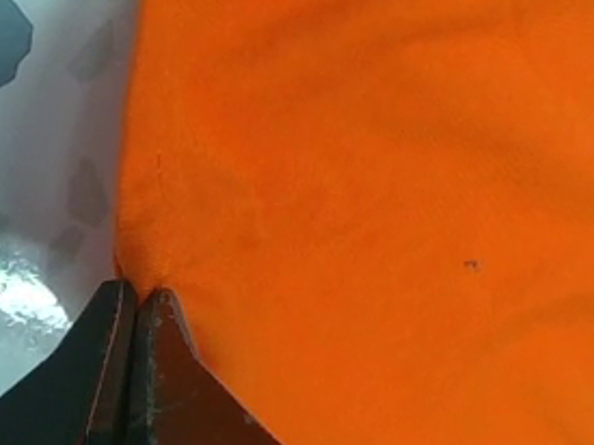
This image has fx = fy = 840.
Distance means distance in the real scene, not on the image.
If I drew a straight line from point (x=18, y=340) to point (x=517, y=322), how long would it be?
Approximately 15.2 cm
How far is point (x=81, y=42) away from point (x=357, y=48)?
Approximately 7.0 cm
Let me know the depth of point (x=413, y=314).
Approximately 24.4 cm
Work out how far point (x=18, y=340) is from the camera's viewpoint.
Approximately 18.2 cm
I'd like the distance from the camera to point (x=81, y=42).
Approximately 16.8 cm
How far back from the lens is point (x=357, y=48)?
Approximately 20.6 cm
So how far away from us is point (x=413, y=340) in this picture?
Approximately 24.7 cm
